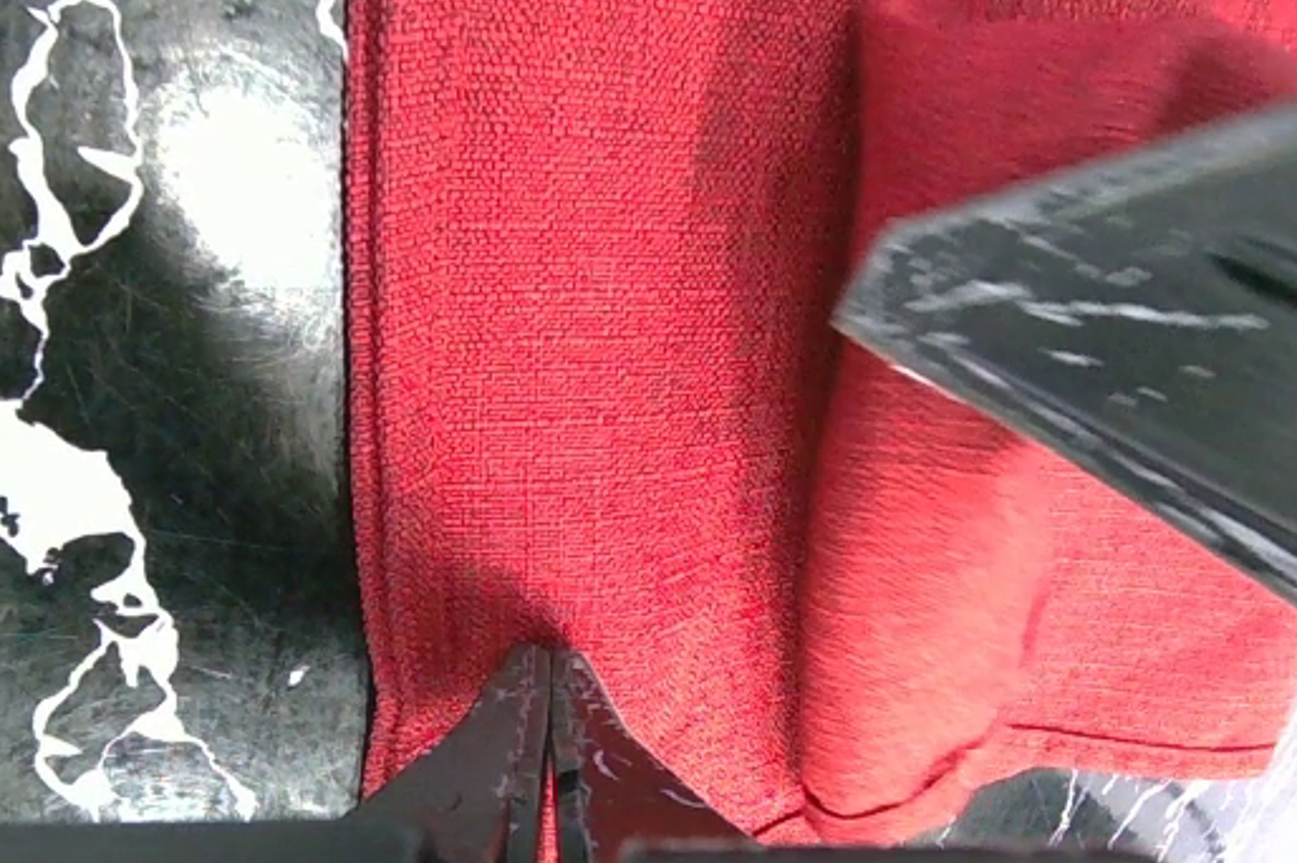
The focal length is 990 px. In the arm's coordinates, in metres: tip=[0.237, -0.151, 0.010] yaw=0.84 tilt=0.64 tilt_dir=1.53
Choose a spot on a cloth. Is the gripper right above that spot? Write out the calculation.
Cloth: pixel (632, 147)
Going straight down, the gripper lands at: (551, 672)
Gap right in the picture ≈ 0.010 m
Gap up in the picture ≈ 0.074 m
Picture right, in the arm's axes = (cos(yaw), sin(yaw)) = (cos(0.84), sin(0.84)) = (0.667, 0.745)
Picture up, in the arm's axes = (-sin(yaw), cos(yaw)) = (-0.745, 0.667)
Move = gap right * picture right + gap up * picture up = 0.010 * (0.667, 0.745) + 0.074 * (-0.745, 0.667) = (-0.048, 0.057) m
Goal = tip + move = (0.237, -0.151) + (-0.048, 0.057) = (0.189, -0.094) m
Length of the move = sqrt((-0.048)^2 + 0.057^2) = 0.075 m
Lined up (within 0.02 m)? 0.075 >= 0.02, so no
